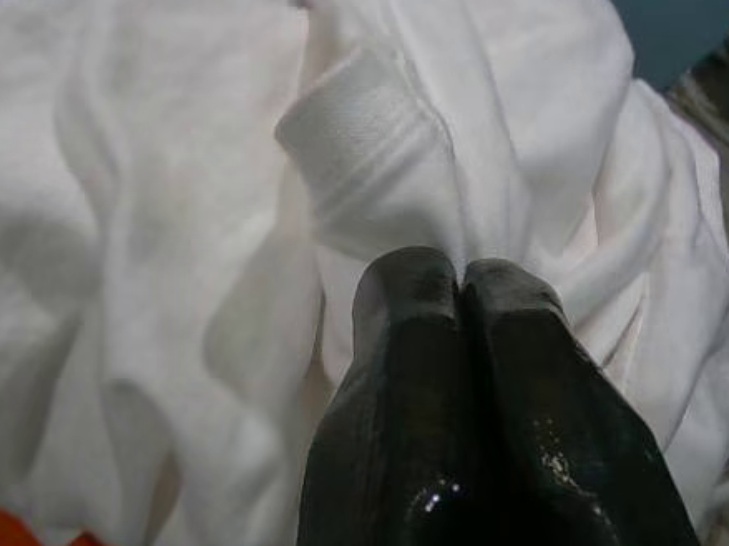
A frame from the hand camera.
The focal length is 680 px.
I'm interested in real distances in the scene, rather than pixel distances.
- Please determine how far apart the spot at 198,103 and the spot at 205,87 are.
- 0.2 inches
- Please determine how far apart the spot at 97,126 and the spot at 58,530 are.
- 3.6 inches
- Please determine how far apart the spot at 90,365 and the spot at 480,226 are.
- 3.3 inches
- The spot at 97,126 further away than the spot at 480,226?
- yes
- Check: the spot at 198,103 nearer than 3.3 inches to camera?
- no
